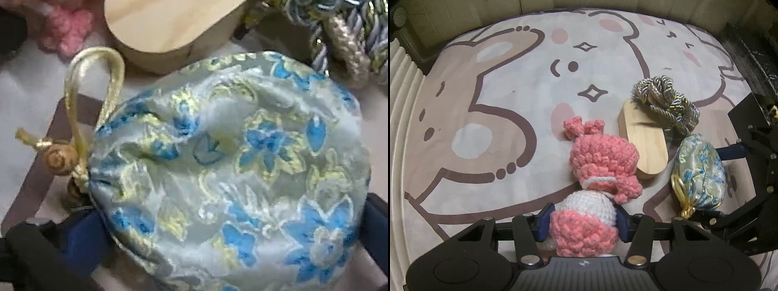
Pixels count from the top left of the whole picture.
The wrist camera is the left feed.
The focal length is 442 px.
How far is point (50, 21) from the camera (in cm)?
17.1
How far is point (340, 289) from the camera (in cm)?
14.7
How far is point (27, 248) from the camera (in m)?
0.076
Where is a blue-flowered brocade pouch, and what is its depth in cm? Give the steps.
Pixel: (233, 178)
Edges: (76, 181), (368, 186)
Span in the image = sqrt((368 - 76)**2 + (186 - 181)**2) = 292 px
Real span ~ 8.6 cm
Distance = focal length * real span / span in the image = 442 * 8.6 / 292 = 13.0 cm
